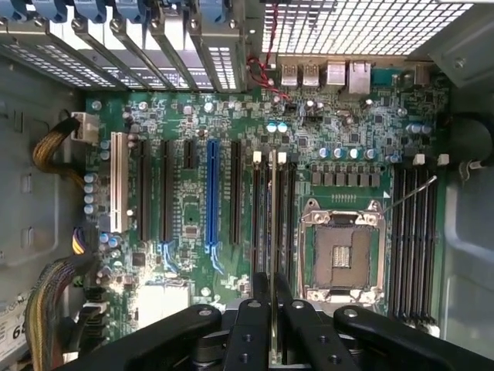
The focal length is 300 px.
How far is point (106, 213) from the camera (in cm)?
27.3
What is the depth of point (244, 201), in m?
0.271
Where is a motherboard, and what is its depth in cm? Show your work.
Location: (186, 168)
Opposite edges: (87, 216), (443, 190)
Span in the image = sqrt((443 - 87)^2 + (216 - 190)^2) = 357 px
True span ≈ 32.0 cm
Depth = focal length * true span / span in the image = 300 * 32.0 / 357 = 26.9 cm
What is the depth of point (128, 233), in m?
0.275
